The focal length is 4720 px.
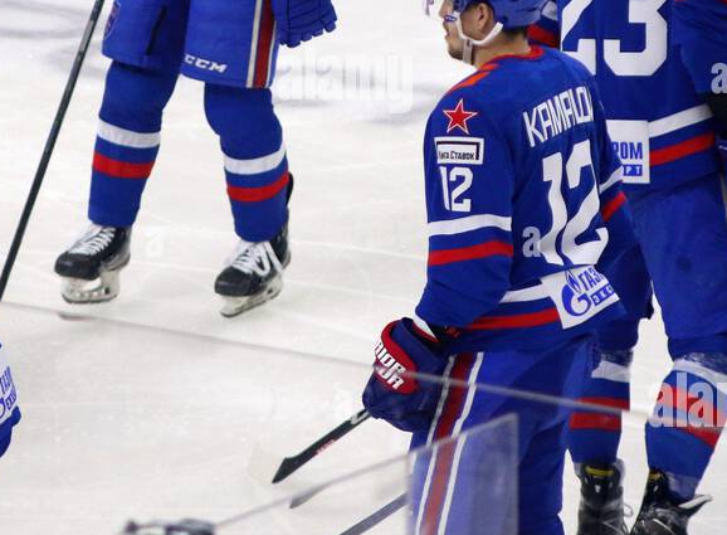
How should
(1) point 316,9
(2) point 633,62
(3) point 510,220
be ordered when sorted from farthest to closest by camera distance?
(1) point 316,9, (2) point 633,62, (3) point 510,220

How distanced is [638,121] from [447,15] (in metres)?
1.33

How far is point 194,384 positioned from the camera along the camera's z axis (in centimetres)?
720

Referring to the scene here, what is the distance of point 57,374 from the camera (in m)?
7.50

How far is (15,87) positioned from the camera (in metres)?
13.1

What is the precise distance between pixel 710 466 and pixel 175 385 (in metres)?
1.19

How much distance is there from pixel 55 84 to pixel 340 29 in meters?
1.14

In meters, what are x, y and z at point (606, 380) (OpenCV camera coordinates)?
(0.46, 0.21, 8.97)

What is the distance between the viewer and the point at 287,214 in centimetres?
1098

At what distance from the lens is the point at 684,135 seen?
8.69 metres

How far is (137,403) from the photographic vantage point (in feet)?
25.0

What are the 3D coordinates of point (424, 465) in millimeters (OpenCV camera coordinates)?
(68, 220, 5270)

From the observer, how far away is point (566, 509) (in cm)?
809

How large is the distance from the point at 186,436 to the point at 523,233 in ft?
2.14

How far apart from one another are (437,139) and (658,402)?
5.59 ft

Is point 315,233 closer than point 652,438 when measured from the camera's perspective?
No

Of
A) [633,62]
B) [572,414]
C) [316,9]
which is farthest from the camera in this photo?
[316,9]

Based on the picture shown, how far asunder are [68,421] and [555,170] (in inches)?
37.0

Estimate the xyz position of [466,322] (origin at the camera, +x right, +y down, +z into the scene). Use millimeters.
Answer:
(156, 84, 7193)

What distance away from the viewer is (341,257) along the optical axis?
11277mm

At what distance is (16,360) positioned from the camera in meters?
7.56

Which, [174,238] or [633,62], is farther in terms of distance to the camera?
[174,238]

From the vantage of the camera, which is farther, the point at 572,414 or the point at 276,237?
the point at 276,237
